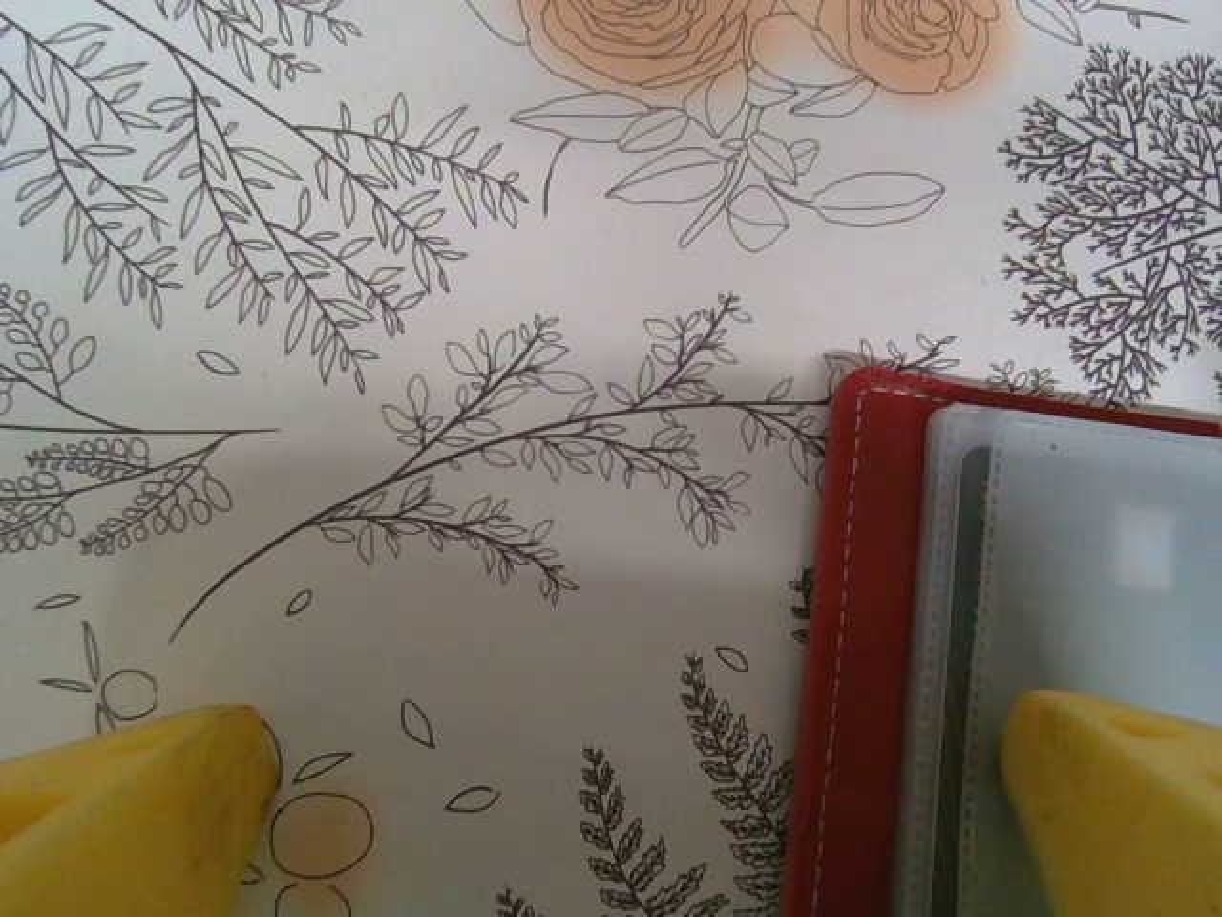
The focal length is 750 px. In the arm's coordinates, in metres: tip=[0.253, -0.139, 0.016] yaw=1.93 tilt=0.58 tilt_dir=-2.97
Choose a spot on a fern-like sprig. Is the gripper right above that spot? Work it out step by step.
Fern-like sprig: at (753, 784)
Where the gripper would land: (626, 721)
Offset right in the image ≈ 0.018 m
Offset up in the image ≈ -0.009 m
Image right, in the arm's axes = (cos(yaw), sin(yaw)) = (cos(1.93), sin(1.93)) = (-0.352, 0.936)
Image up, in the arm's axes = (-sin(yaw), cos(yaw)) = (-0.936, -0.352)
Move = offset right × image right + offset up × image up = 0.018 × (-0.352, 0.936) + (-0.009) × (-0.936, -0.352) = (0.002, 0.020) m
Target = tip + move = (0.253, -0.139) + (0.002, 0.020) = (0.255, -0.119) m
Distance to move = √(0.002² + 0.020²) = 0.02010 m
Lined up (within 0.02 m)? 0.02010 ≥ 0.02, so no
